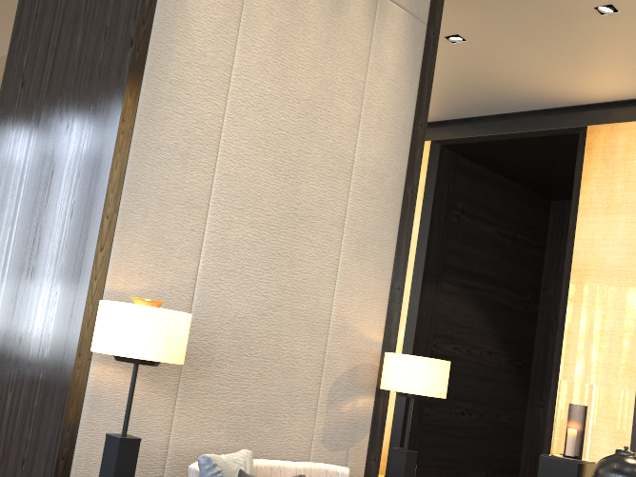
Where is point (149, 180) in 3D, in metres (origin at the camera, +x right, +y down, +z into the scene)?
(-0.76, -0.26, 3.83)

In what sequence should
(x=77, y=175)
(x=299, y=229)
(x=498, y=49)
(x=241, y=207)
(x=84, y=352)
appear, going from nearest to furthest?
(x=84, y=352), (x=77, y=175), (x=241, y=207), (x=299, y=229), (x=498, y=49)

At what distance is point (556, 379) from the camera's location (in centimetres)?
878

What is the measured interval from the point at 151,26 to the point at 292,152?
1.01m

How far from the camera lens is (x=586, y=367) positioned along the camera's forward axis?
28.1 ft

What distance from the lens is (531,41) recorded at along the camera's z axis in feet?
25.4

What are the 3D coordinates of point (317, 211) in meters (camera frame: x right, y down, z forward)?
(0.00, -0.14, 4.61)

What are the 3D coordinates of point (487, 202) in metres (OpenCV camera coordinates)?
(2.30, -0.49, 11.35)

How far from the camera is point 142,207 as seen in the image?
3.80 metres

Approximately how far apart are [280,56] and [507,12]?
352cm

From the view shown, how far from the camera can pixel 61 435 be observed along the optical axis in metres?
3.49

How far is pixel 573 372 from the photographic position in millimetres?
8645

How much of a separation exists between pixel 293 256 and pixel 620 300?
16.9 feet

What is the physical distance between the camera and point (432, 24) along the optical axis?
17.5ft

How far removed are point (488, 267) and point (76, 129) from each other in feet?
27.1

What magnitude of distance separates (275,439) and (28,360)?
4.35ft

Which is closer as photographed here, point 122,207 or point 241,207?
point 122,207

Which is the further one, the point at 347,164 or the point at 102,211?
the point at 347,164

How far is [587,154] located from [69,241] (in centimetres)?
671

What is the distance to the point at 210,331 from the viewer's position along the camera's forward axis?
4083 mm

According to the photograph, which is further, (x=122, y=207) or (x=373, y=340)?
(x=373, y=340)

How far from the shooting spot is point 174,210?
3.93 metres

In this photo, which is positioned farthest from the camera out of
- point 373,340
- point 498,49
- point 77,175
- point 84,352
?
point 498,49
